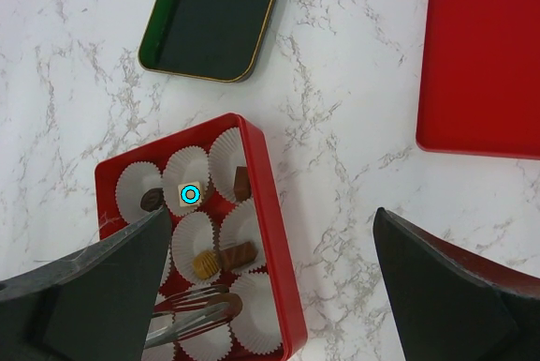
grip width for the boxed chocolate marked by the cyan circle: 3.0 cm
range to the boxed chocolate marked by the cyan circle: 43.4 cm
